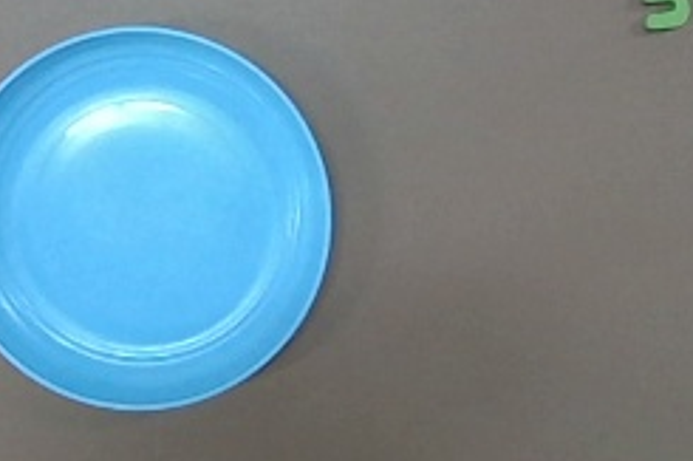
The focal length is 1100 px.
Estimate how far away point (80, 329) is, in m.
0.580
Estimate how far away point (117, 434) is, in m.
0.590
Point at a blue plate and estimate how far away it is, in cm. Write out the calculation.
Location: (140, 188)
Edge pixels: (138, 29), (138, 408)
Size in pixels = 408 − 29 = 379 px
Real size ≈ 19.7 cm
Distance from the camera = focal length × real size / size in pixels = 1100 × 19.7 / 379 = 57.2 cm
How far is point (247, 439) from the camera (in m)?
0.591
